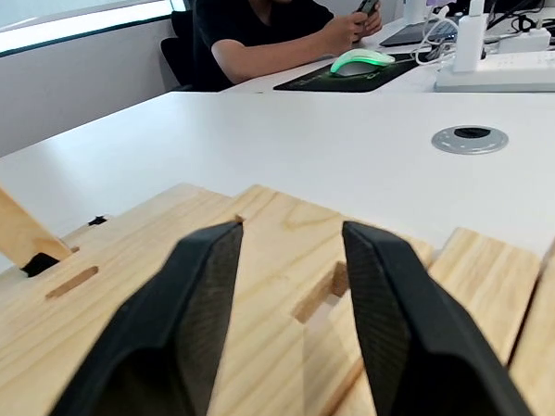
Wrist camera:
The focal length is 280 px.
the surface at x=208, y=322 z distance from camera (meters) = 0.07
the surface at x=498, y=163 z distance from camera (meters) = 0.21
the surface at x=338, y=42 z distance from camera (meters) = 0.77
